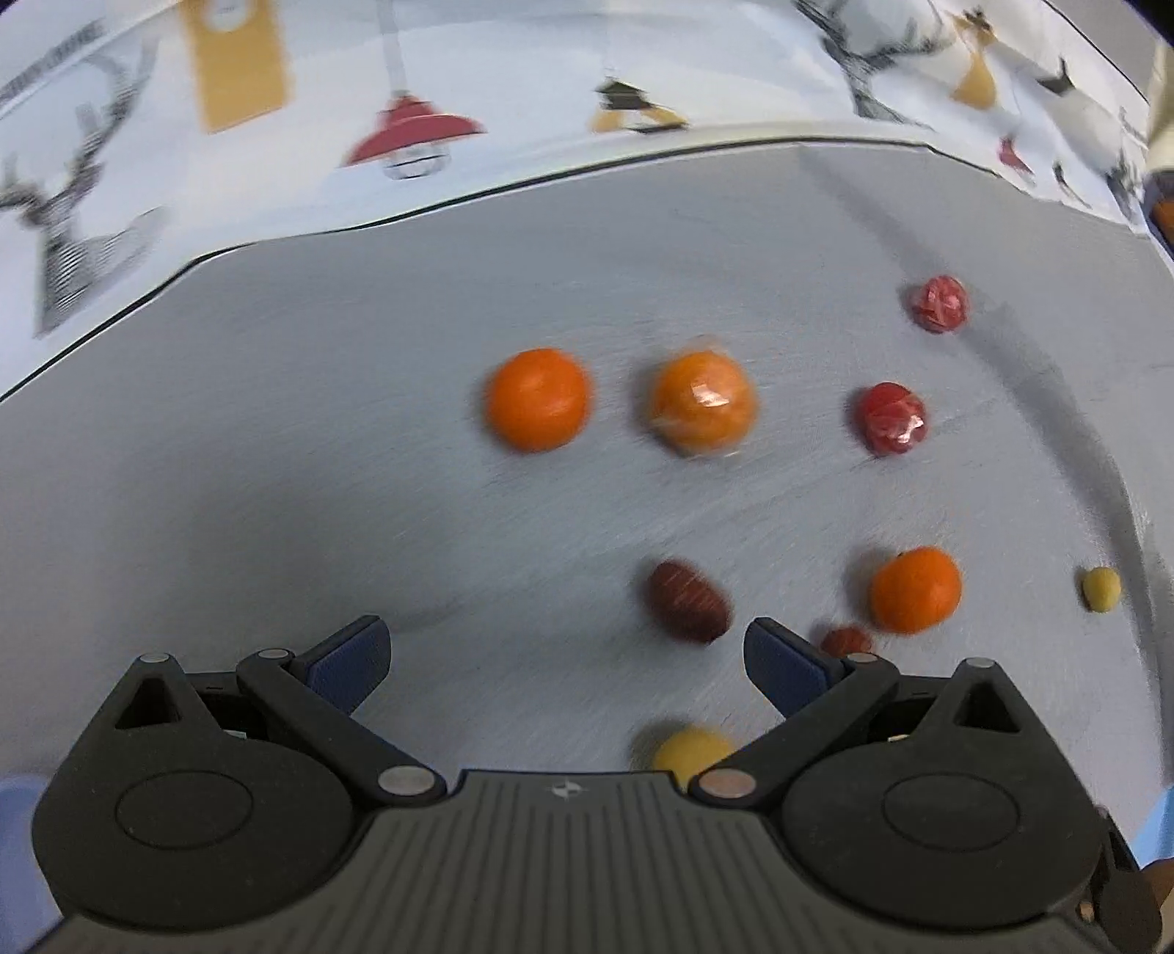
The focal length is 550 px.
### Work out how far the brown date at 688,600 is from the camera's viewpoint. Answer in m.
The camera sees the brown date at 688,600 at a depth of 0.174 m.

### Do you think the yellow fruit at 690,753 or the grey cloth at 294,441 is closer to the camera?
The nearer to the camera, of the yellow fruit at 690,753 and the grey cloth at 294,441, is the yellow fruit.

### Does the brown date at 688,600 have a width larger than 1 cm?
Yes.

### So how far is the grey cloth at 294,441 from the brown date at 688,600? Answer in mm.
Going straight from the grey cloth at 294,441 to the brown date at 688,600 covers 159 mm.

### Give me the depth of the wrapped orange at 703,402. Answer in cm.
The wrapped orange at 703,402 is at a depth of 18.6 cm.

